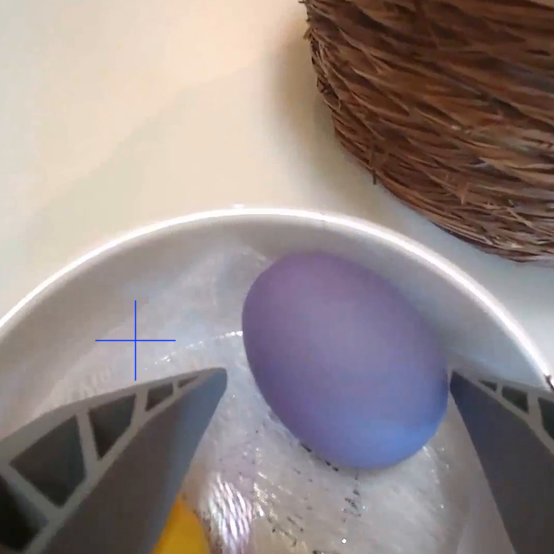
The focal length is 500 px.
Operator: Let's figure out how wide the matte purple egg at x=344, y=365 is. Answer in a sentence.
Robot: The true width of the matte purple egg at x=344, y=365 is 5.4 centimeters.
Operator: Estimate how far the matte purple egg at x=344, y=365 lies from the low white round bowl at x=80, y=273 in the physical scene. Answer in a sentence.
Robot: As the crow flies, the low white round bowl at x=80, y=273 to the matte purple egg at x=344, y=365 is 6.3 centimeters.
